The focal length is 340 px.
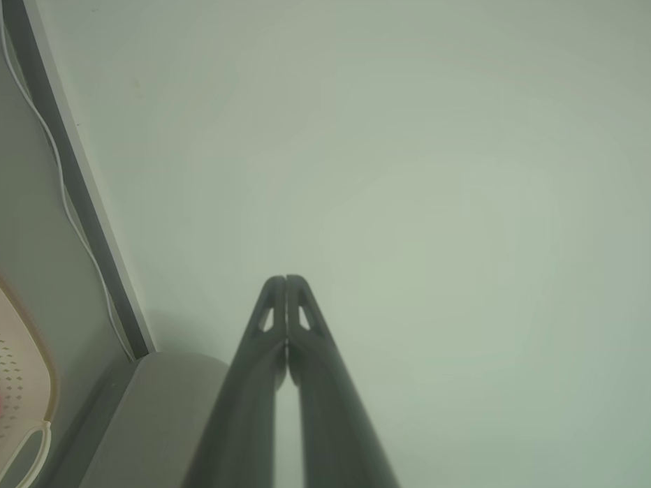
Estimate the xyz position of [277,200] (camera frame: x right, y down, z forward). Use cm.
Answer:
(-9.8, -9.0, 69.7)

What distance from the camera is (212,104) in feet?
1.973

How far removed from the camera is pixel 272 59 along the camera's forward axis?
56.8 cm

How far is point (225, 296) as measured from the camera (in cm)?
82.2

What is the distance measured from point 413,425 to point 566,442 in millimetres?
437

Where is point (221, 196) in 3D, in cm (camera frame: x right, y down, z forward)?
(-21.5, -9.8, 69.3)

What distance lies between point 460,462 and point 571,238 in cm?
79.4

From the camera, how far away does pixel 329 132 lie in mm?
632

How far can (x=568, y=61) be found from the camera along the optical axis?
59.0cm

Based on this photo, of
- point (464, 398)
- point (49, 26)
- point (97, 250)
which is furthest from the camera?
point (464, 398)

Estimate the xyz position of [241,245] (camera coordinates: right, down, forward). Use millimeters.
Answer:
(-187, 4, 750)

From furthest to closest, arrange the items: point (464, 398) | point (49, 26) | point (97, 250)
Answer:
point (464, 398), point (97, 250), point (49, 26)

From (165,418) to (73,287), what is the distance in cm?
33.5

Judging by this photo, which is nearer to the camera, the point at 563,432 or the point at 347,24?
the point at 347,24

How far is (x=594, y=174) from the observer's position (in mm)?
693

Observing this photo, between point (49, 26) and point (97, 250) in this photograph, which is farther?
point (97, 250)

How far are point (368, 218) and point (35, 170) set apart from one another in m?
0.649

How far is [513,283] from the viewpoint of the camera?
813 mm

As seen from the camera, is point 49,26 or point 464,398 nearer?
point 49,26

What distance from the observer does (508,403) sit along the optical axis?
97.7 cm

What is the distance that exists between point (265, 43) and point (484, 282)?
0.671 metres

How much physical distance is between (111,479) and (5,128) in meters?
0.608

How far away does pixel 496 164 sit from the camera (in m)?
0.675
